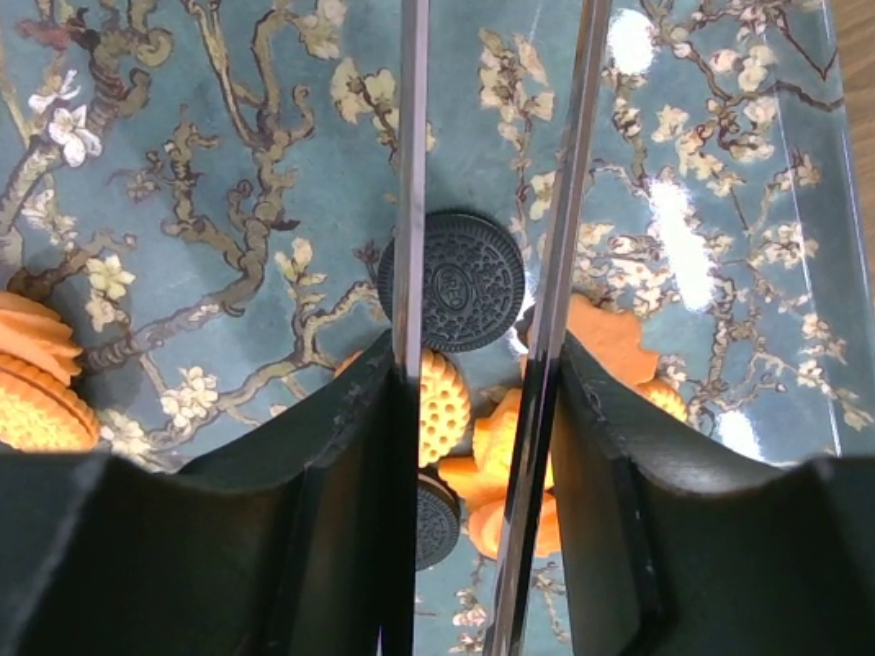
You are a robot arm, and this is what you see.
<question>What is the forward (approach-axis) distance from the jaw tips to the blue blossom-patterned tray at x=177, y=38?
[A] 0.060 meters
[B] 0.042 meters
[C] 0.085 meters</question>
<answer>C</answer>
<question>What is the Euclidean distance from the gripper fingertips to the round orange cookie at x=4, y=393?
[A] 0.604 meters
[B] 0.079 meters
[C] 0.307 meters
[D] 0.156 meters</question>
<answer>D</answer>
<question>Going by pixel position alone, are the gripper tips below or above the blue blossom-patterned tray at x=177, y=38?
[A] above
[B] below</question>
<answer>B</answer>
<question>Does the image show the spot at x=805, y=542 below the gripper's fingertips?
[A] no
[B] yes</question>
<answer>B</answer>
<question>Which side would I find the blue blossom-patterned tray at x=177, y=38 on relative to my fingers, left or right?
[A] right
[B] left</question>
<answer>B</answer>
